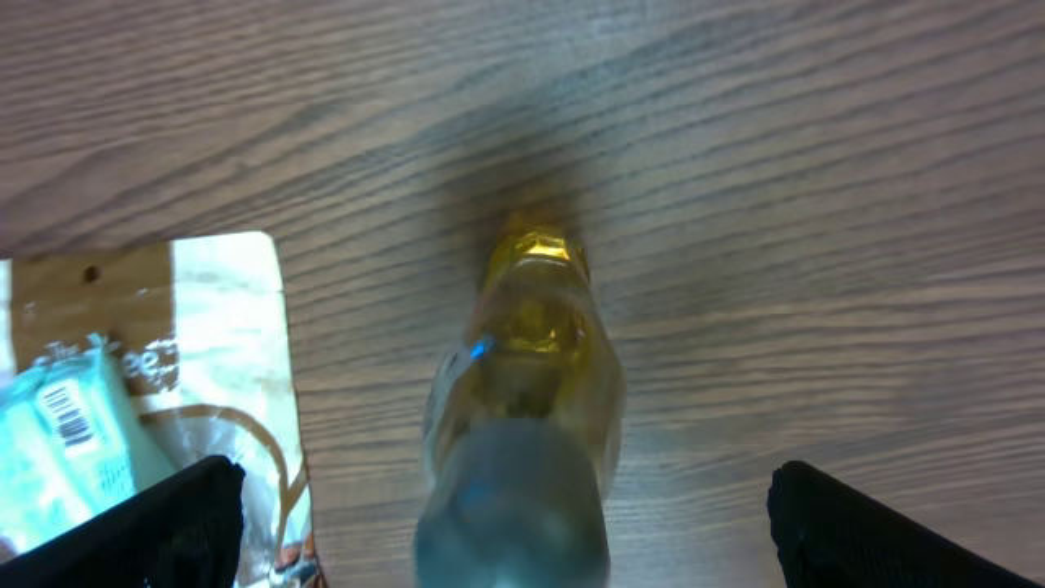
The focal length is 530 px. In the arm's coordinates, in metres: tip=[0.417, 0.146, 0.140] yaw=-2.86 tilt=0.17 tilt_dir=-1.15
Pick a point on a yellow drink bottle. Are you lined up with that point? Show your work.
Yellow drink bottle: at (516, 459)
Going straight down, the gripper lands at: (516, 485)
Error right in the picture: about 0.001 m
Error up in the picture: about 0.010 m
Picture right, in the arm's axes = (cos(yaw), sin(yaw)) = (cos(-2.86), sin(-2.86)) = (-0.961, -0.278)
Picture up, in the arm's axes = (-sin(yaw), cos(yaw)) = (0.278, -0.961)
Move = error right * picture right + error up * picture up = 0.001 * (-0.961, -0.278) + 0.010 * (0.278, -0.961) = (0.002, -0.010) m
Goal = tip + move = (0.417, 0.146) + (0.002, -0.010) = (0.419, 0.136) m
Length of the move = sqrt(0.002^2 + (-0.010)^2) = 0.010 m
Lined up (within 0.02 m)? 0.010 < 0.02, so yes
